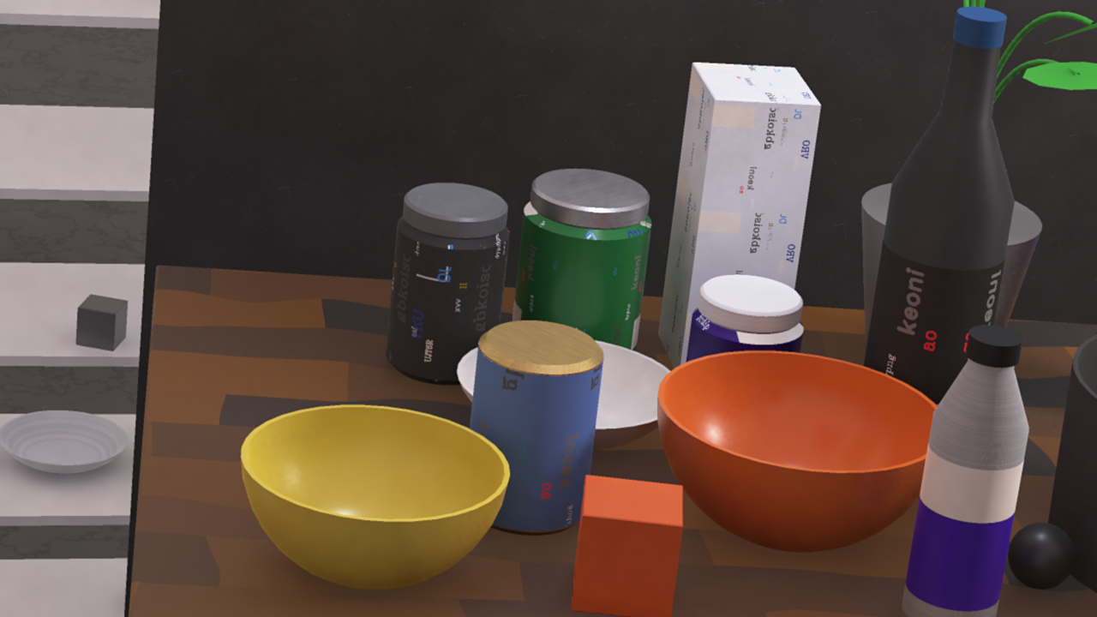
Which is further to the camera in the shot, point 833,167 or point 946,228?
point 833,167

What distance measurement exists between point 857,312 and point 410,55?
39.3 centimetres

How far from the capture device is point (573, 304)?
2.04 meters

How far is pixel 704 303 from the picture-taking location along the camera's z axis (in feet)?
6.47

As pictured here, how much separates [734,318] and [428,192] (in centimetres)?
22.2

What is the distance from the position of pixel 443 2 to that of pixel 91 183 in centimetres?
83.4

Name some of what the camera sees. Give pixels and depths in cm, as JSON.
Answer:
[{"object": "jar", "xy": [446, 278], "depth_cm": 199.7}, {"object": "block", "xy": [627, 548], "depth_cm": 174.2}]

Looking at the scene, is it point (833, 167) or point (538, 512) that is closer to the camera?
point (538, 512)

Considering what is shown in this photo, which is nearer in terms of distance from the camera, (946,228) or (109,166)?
(946,228)

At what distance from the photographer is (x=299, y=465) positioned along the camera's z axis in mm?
1816

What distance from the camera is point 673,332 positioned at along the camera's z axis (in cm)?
210.2

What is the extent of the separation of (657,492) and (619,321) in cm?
30.3

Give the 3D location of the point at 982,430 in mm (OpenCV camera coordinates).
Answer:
(241, 68, 1735)

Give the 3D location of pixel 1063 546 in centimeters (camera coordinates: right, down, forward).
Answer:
(30.1, 13.9, 182.7)

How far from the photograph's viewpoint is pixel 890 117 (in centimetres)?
239.2

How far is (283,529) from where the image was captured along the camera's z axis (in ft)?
5.64

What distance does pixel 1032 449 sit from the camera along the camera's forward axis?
2.03 meters

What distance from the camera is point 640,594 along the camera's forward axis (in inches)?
68.98
